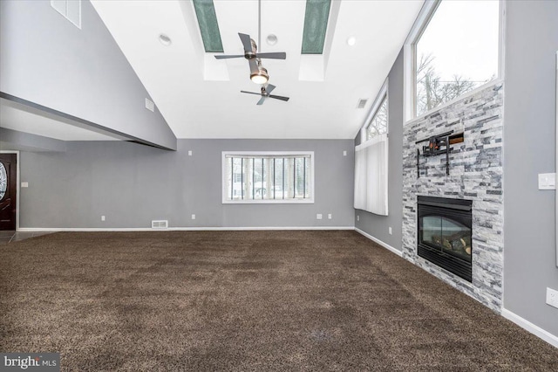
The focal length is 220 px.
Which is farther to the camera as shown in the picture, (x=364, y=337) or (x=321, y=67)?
(x=321, y=67)

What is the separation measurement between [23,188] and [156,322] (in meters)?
7.30

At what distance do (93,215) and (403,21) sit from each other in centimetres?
831

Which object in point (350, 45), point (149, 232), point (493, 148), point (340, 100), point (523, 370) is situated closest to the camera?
point (523, 370)

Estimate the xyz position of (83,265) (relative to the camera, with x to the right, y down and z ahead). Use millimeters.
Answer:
(-3138, 1279, 3508)

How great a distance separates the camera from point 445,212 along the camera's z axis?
2.90m

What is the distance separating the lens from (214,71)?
438 centimetres

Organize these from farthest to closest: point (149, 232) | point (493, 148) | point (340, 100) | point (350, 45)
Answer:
point (149, 232) > point (340, 100) > point (350, 45) > point (493, 148)

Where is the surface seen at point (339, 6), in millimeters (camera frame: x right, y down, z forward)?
(910, -2691, 3287)

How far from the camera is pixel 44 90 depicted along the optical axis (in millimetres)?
2566

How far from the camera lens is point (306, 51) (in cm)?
430

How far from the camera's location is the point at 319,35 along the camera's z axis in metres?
3.98

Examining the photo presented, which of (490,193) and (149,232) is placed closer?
(490,193)

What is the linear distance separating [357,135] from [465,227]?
12.7 feet

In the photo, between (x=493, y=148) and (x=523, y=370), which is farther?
(x=493, y=148)

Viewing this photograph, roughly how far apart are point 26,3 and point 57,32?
38 cm

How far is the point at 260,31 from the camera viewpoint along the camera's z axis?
11.1ft

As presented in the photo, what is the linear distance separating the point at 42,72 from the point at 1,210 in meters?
6.25

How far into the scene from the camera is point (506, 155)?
214 cm

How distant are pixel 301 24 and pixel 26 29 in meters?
3.47

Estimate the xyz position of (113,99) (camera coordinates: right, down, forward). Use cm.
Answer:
(-279, -145, 369)

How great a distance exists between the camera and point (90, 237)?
17.7ft

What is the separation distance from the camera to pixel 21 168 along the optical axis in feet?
20.0
